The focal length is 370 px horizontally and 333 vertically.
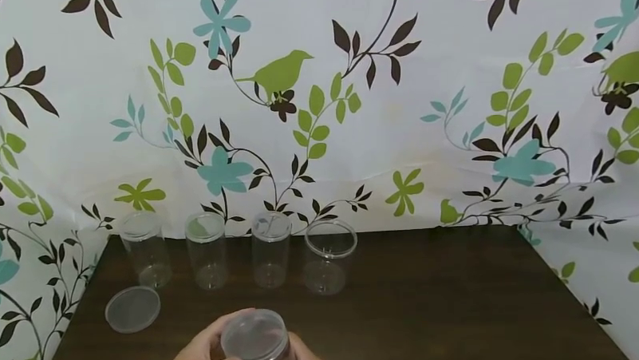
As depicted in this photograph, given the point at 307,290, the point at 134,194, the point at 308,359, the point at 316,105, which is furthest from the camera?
the point at 307,290

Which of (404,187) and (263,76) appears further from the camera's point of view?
(404,187)

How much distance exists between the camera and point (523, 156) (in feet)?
2.40

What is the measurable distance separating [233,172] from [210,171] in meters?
0.04

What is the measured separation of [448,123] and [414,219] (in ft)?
0.93

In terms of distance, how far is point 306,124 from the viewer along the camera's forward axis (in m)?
0.61

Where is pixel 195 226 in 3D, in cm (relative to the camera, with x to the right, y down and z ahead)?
(-27.3, 11.2, 77.5)

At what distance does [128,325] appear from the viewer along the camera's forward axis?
656 mm

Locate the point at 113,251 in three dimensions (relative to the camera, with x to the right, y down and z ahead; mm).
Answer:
(-466, 179, 777)

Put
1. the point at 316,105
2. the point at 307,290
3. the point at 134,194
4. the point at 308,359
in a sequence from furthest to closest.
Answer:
the point at 307,290 → the point at 134,194 → the point at 316,105 → the point at 308,359

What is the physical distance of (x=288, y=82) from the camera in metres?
0.54

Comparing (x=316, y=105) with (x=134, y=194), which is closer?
(x=316, y=105)

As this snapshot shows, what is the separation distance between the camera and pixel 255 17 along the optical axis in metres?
0.47

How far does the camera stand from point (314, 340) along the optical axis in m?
0.70

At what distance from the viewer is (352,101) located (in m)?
0.61

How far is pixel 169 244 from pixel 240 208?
0.569ft

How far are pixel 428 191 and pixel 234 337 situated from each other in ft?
1.80

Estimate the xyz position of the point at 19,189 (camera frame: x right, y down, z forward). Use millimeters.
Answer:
(-397, 15, 435)

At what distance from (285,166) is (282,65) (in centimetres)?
21.5

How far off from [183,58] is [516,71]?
0.51 metres

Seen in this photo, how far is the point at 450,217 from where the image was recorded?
0.92 meters

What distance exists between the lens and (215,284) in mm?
766

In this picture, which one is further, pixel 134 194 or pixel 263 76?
pixel 134 194
